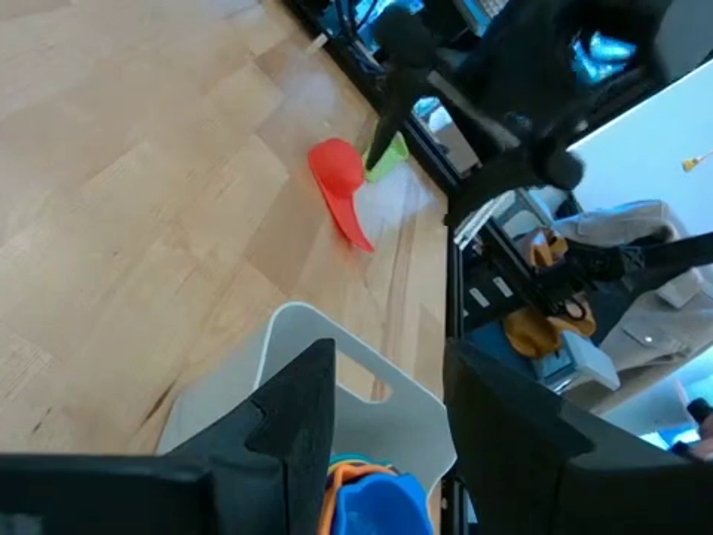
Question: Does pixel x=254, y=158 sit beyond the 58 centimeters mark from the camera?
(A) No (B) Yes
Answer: A

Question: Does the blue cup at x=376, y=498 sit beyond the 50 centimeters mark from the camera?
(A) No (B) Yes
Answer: A

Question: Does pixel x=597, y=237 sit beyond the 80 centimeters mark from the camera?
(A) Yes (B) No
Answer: A

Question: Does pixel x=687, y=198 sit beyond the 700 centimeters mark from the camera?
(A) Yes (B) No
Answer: B

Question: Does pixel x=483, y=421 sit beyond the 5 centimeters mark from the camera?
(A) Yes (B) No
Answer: A

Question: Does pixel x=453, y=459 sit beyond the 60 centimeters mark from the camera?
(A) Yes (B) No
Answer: B

